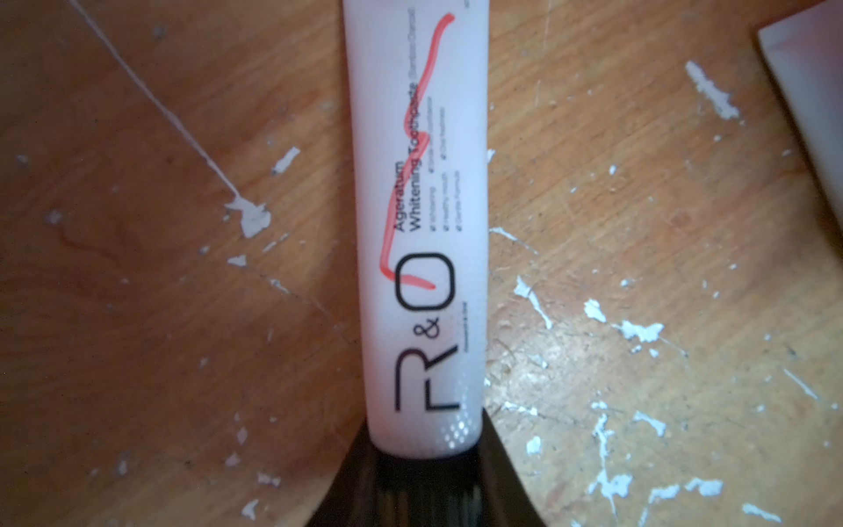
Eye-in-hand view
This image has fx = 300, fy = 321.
- Quick check: is the red scribble at column 417, row 154 within 12 cm of the fingertips on the gripper, as the crow flies? True or false?
- true
- Would the white-to-pink toothpaste tube at column 417, row 45 remain out of reach after the fingertips travel 15 cm straight toward it? True or false?
- false
